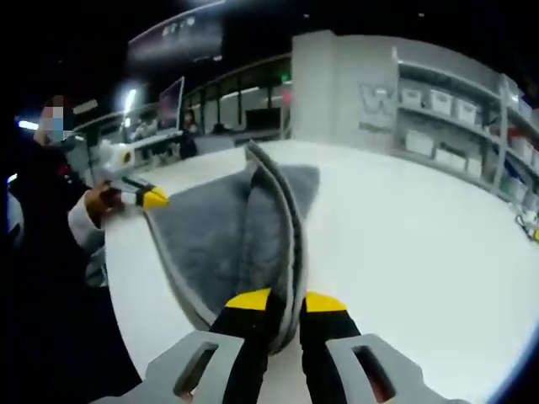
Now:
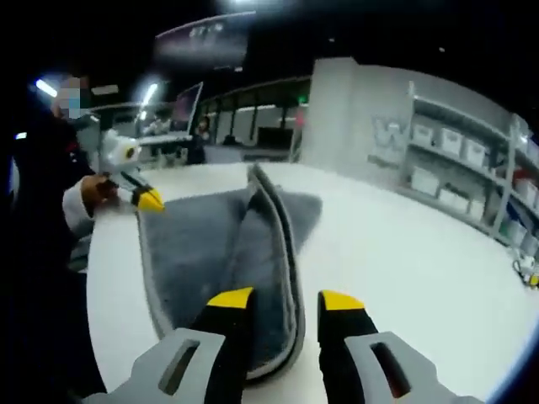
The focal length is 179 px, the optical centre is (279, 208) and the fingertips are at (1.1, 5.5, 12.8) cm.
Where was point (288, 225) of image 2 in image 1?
[291, 196]
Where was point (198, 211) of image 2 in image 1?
[202, 199]
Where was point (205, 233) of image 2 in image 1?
[213, 217]
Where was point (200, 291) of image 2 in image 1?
[221, 268]
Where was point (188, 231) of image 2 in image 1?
[196, 218]
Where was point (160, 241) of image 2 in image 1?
[172, 231]
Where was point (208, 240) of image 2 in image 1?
[218, 222]
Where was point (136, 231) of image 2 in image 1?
[146, 228]
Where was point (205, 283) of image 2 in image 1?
[224, 260]
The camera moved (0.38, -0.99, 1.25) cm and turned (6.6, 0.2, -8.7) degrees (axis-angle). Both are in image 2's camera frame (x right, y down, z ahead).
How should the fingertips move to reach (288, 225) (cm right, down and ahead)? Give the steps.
Match in image 1: (291, 196)
Lens distortion: small
Without the rotation = (291, 196) rotated by (-6.6, -0.2, 8.7) degrees = (290, 218)
Disparity in y = 218 - 225 = -7 px, too small to triangulate
Depth by eye ≈ 19.2 cm
Right of the camera = (x - centre x) × depth / focal length = (288 - 279) × 19.2 / 179 = 1.0 cm
Down from the camera = (y - centre y) × depth / focal length = (225 - 208) × 19.2 / 179 = 1.8 cm
Offset = (right, down, depth) - fingertips = (1.0, 1.8, 19.2) - (1.1, 5.5, 12.8) = (-0.1, -3.7, 6.4) cm
Between the fingers? no
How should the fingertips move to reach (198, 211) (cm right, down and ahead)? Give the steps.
Match in image 1: (202, 199)
Lens distortion: small
Without the rotation = (202, 199) rotated by (-6.6, -0.2, 8.7) degrees = (202, 208)
Disparity in x = 202 - 198 = 4 px, too small to triangulate
Depth by eye ≈ 30.6 cm
Right of the camera ≈ -15.0 cm
Down from the camera ≈ 0.6 cm
Offset = (right, down, depth) - fingertips = (-15.0, 0.6, 30.6) - (1.1, 5.5, 12.8) = (-16.1, -4.9, 17.8) cm
Between the fingers? no
